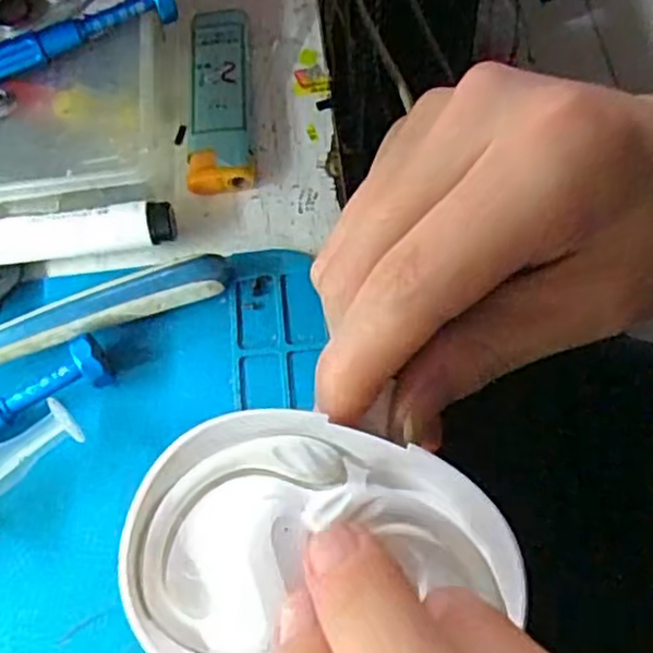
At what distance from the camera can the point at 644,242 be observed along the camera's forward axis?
178mm

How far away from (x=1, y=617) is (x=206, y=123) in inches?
6.66

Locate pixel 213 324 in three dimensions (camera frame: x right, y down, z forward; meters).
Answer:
(-0.036, -0.001, 0.236)

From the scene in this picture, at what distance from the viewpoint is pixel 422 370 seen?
17.6 cm

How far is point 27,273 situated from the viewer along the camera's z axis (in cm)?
24.9

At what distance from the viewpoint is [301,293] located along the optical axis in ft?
0.79

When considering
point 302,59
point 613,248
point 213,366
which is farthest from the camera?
point 302,59

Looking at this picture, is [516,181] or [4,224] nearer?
[516,181]

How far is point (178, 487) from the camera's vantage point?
164 mm

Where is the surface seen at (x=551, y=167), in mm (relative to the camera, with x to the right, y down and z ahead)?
(47, -33, 157)

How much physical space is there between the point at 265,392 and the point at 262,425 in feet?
0.21

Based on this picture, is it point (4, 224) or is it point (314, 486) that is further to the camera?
point (4, 224)

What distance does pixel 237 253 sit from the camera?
0.812 feet

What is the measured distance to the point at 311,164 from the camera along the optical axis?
263mm

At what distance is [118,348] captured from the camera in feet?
0.77

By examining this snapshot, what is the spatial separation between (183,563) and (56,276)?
0.420ft

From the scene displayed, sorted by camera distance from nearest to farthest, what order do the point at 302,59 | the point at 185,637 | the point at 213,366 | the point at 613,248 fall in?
the point at 185,637
the point at 613,248
the point at 213,366
the point at 302,59

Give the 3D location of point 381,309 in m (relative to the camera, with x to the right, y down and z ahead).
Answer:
(0.012, -0.004, 0.164)

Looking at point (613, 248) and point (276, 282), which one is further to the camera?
point (276, 282)

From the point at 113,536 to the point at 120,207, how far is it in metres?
0.10

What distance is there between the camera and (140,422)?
0.23m

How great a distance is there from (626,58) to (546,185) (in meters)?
1.55

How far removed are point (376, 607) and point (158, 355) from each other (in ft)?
0.45
